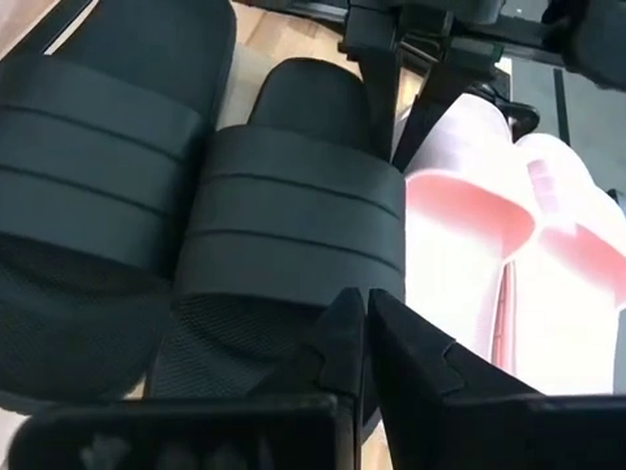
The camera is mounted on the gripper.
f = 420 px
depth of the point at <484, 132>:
282 mm
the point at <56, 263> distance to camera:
179 mm
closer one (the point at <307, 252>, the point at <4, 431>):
The point at <307, 252>
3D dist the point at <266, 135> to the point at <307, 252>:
53 mm
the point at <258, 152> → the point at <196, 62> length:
99 mm
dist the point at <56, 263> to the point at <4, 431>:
189 mm
